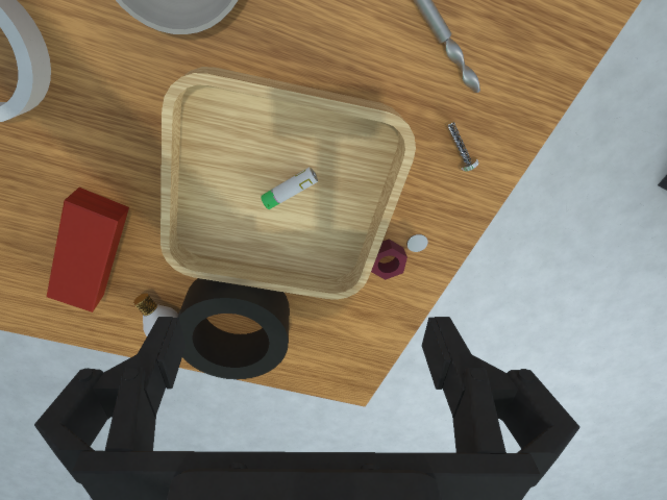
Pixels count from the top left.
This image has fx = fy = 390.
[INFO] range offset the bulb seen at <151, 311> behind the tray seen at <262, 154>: 5.7cm.
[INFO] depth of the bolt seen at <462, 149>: 32.7cm.
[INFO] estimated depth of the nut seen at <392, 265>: 38.9cm.
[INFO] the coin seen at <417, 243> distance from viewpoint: 38.3cm.
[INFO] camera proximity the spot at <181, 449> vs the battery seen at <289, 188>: The battery seen at <289, 188>.
